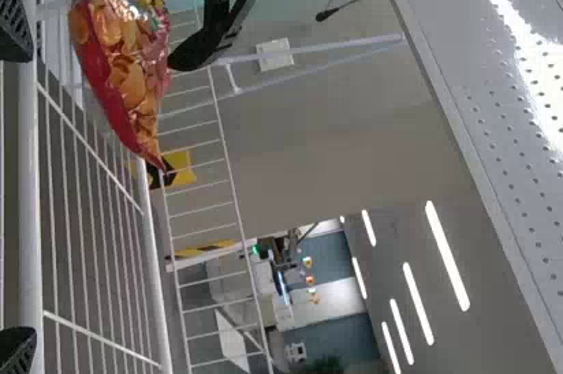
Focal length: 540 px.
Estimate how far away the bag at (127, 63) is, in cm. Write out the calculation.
True span ≈ 7.7 cm
Opposite edges: (80, 65), (165, 63)
Apparent span = √((165 − 80)² + (65 − 63)²) = 85 px
Depth = focal length × true span / apparent span = 540 × 7.7 / 85 = 48.9 cm
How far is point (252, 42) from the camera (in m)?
1.974
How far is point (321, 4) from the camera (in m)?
1.994
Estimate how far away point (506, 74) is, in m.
0.598
